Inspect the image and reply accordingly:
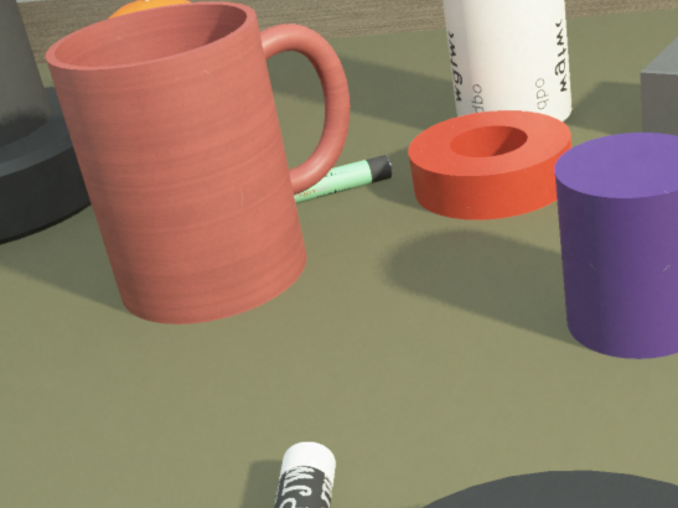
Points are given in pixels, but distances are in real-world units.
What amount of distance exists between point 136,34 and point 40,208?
0.348 ft

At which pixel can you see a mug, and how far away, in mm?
(193, 154), 349 mm

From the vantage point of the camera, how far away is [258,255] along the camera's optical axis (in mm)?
374

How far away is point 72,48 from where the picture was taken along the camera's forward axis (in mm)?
378

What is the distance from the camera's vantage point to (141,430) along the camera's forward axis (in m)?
0.326

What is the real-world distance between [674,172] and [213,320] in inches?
6.62

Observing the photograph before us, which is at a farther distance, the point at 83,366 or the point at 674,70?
the point at 674,70

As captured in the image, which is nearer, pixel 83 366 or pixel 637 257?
pixel 637 257

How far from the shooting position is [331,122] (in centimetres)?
41.4

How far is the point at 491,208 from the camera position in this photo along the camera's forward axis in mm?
406

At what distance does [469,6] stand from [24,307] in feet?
0.712

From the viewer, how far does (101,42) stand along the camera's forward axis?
0.389m

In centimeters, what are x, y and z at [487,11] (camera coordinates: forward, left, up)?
(44.0, -6.2, 10.2)

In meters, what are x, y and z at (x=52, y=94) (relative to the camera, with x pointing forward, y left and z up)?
(0.527, 0.140, 0.078)

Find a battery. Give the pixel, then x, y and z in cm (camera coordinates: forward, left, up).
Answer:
(350,177), at (44.9, -0.5, 3.2)

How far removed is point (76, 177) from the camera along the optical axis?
472mm

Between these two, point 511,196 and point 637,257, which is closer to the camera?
point 637,257

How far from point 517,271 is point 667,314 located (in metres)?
0.074

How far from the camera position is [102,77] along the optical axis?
1.104 feet
